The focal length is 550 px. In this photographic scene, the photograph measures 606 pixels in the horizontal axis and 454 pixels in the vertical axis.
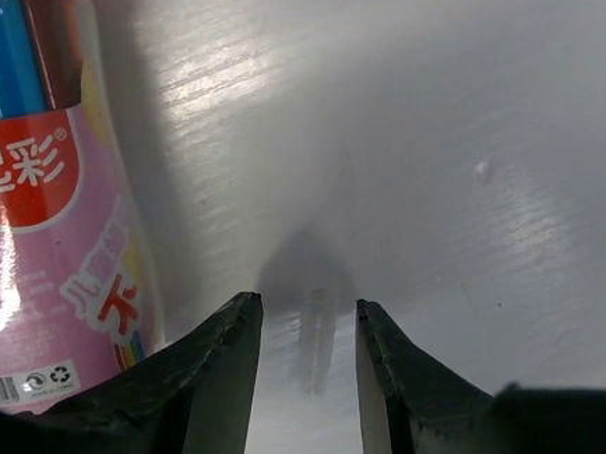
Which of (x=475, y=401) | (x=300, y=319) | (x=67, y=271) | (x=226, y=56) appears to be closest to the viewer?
(x=475, y=401)

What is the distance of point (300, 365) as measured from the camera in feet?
0.538

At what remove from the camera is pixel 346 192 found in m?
0.147

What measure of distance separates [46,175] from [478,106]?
0.102 metres

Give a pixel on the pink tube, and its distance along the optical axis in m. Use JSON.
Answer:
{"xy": [13, 187], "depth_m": 0.107}

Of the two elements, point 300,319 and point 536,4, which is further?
point 300,319

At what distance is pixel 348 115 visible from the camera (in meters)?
0.141

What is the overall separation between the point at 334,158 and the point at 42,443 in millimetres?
111

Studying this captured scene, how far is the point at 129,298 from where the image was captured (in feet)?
0.415

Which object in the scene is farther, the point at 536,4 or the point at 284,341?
the point at 284,341

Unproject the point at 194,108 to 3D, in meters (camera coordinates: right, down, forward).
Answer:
(-0.027, -0.030, 0.141)

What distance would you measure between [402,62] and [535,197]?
2.02 inches

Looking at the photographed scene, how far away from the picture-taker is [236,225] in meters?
0.151

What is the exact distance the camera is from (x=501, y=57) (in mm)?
135

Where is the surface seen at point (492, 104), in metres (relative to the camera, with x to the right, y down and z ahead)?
(0.048, -0.031, 0.139)

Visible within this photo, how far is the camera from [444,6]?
132 mm

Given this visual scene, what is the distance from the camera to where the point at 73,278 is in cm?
11.4

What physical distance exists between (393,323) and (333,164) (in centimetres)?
4.6
